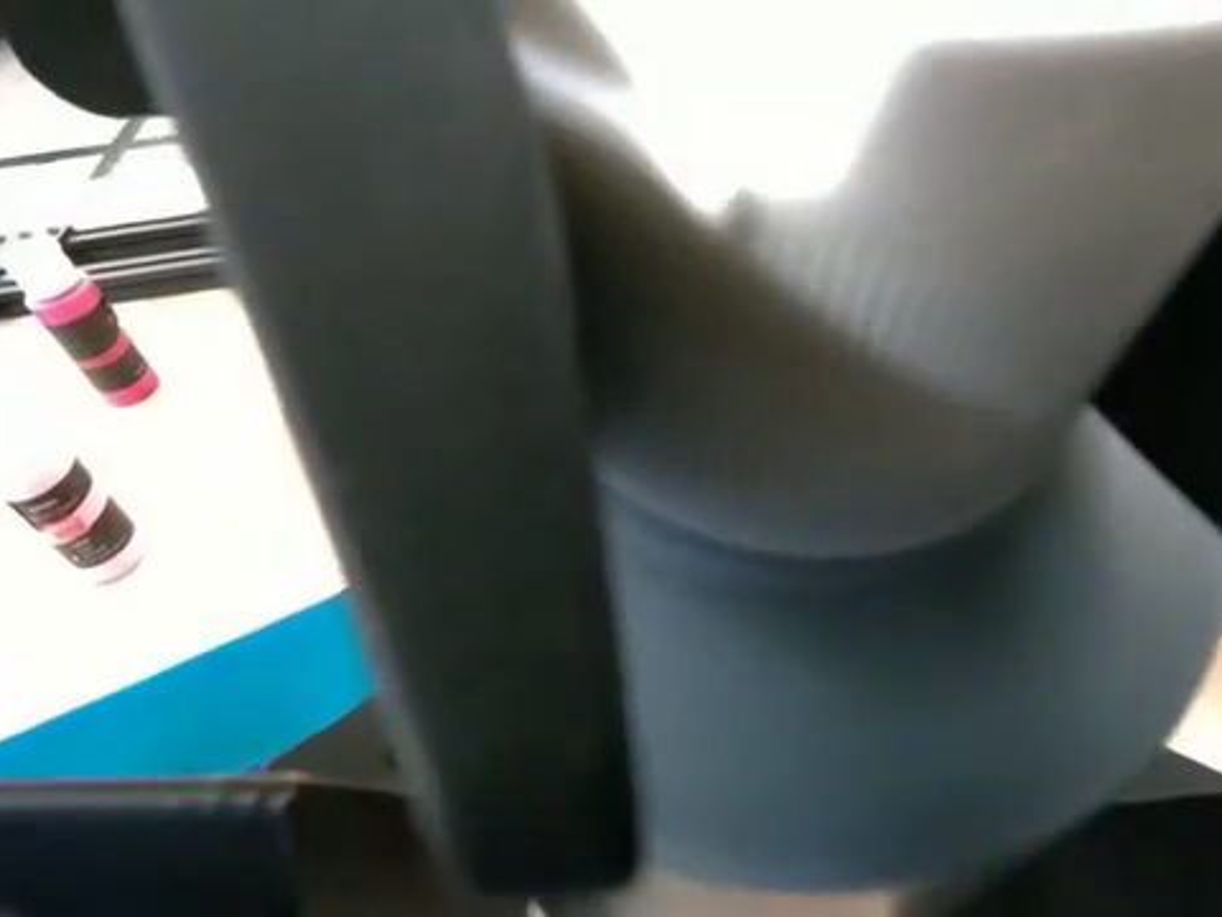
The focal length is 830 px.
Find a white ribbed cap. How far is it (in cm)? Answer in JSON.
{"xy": [36, 263], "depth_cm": 42.5}
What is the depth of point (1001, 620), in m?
0.06
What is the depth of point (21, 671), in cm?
36.8
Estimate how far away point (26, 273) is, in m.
0.42
